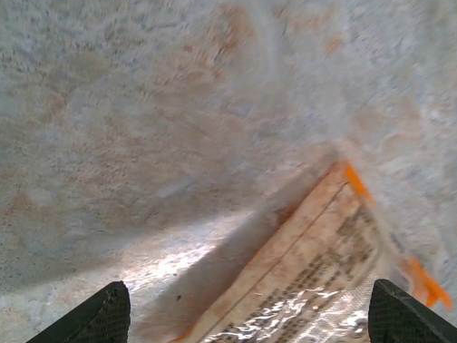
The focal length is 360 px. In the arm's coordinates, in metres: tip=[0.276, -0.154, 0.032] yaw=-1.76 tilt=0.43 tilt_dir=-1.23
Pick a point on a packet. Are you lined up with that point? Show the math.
Packet: at (285, 332)
Spot straight below the gripper: (218, 254)
Error right in the picture: about 0.016 m
Error up in the picture: about -0.022 m
Picture right, in the arm's axes = (cos(yaw), sin(yaw)) = (cos(-1.76), sin(-1.76)) = (-0.188, -0.982)
Picture up, in the arm's axes = (-sin(yaw), cos(yaw)) = (0.982, -0.188)
Move = error right * picture right + error up * picture up = 0.016 * (-0.188, -0.982) + (-0.022) * (0.982, -0.188) = (-0.025, -0.012) m
New position = tip + move = (0.276, -0.154) + (-0.025, -0.012) = (0.251, -0.166) m
Distance to move = sqrt((-0.025)^2 + (-0.012)^2) = 0.028 m
Lined up (within 0.02 m)? 0.028 >= 0.02, so no
